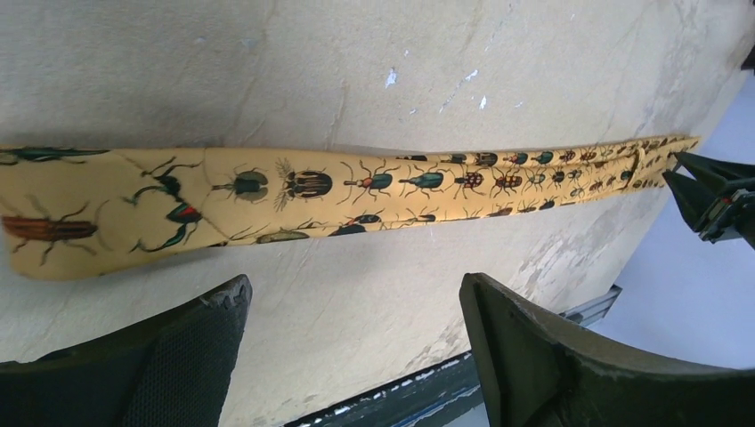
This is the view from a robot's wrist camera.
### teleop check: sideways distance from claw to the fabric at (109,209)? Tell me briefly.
That's 6.6 cm left.

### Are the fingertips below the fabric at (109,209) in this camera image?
Yes.

